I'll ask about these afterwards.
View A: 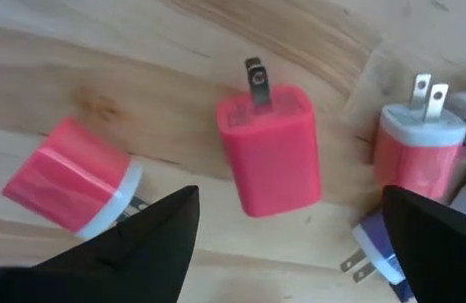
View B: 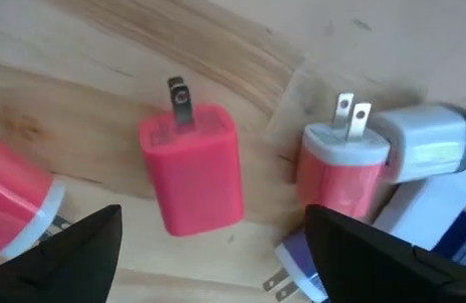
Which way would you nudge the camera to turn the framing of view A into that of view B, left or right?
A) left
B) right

B)

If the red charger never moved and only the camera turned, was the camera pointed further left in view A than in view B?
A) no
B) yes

B)

